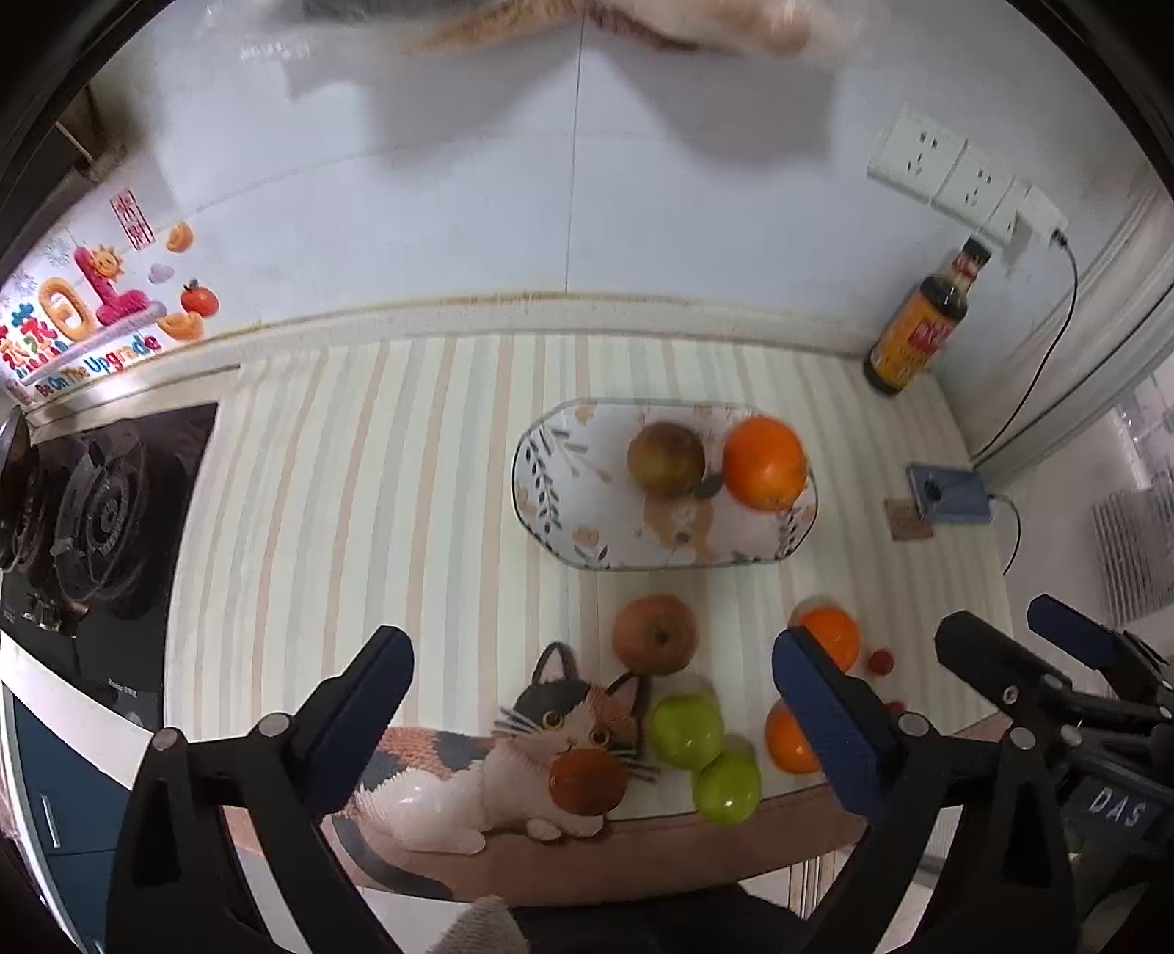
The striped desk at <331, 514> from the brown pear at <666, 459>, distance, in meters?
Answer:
Best guess: 0.309 meters.
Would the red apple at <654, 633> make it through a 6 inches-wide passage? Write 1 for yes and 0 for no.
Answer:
1
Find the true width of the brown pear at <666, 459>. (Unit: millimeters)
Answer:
Maybe 65 millimeters.
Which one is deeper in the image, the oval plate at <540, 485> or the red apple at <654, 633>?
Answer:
The oval plate, by depth.
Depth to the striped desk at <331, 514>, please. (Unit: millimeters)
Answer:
It's roughly 374 millimeters from the lens.
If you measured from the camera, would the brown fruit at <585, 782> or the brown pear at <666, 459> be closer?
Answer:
The brown fruit is in front.
